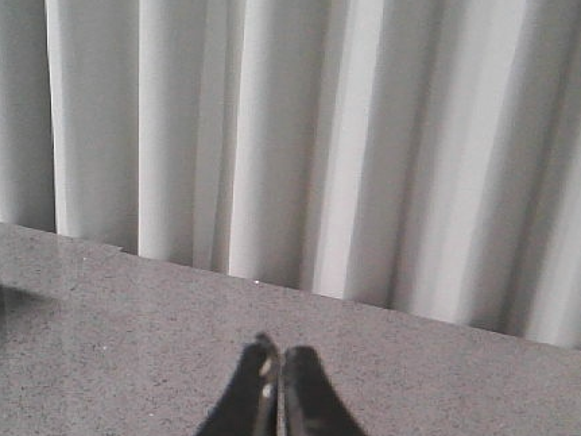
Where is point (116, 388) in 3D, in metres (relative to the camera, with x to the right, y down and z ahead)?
(-0.158, 0.154, 0.600)

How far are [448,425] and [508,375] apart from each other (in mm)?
115

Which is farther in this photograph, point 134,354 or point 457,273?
point 457,273

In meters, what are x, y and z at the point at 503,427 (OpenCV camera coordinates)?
(0.191, 0.187, 0.600)

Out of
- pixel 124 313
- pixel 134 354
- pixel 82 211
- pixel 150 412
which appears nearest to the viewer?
pixel 150 412

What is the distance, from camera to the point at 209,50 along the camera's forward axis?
74.8 centimetres

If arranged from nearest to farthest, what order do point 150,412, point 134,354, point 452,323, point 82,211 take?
point 150,412
point 134,354
point 452,323
point 82,211

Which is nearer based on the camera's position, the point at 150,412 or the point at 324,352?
the point at 150,412

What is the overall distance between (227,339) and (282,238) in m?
0.16

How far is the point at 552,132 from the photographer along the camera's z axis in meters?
0.69

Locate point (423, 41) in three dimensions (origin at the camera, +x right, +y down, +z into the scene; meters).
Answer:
(0.138, -0.182, 0.682)

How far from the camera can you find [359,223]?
0.75m

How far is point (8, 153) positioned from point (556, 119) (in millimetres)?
653

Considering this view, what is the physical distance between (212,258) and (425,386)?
0.33m

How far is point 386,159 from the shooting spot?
726mm

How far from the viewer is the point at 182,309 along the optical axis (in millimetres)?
731

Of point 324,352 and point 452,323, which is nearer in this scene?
point 324,352

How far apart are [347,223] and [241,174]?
0.13 metres

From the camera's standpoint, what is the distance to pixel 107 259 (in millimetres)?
818

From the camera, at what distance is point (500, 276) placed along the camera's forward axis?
2.451ft

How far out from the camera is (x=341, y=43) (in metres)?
0.70

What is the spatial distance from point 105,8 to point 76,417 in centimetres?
44.7

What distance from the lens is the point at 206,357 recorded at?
0.65 metres
